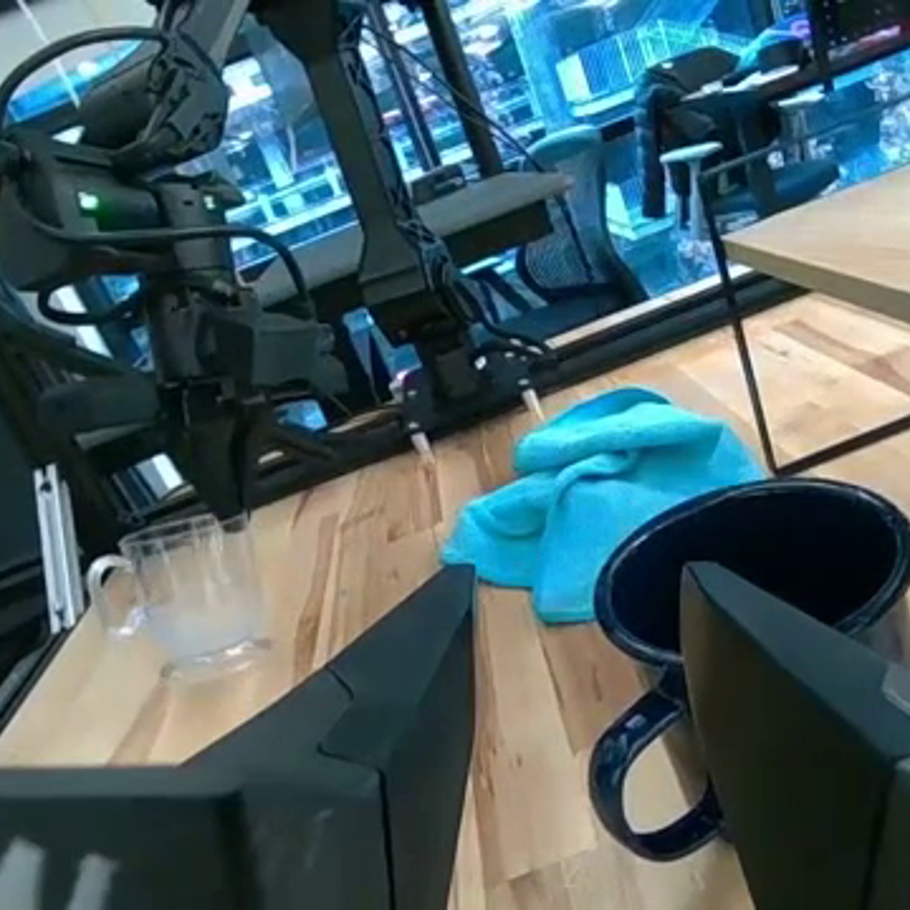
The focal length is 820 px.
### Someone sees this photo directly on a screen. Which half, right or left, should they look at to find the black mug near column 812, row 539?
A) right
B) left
A

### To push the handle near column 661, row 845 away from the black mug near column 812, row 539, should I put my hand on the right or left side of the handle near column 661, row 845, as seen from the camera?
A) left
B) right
B

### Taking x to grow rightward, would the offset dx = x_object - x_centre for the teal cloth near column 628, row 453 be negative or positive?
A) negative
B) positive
B

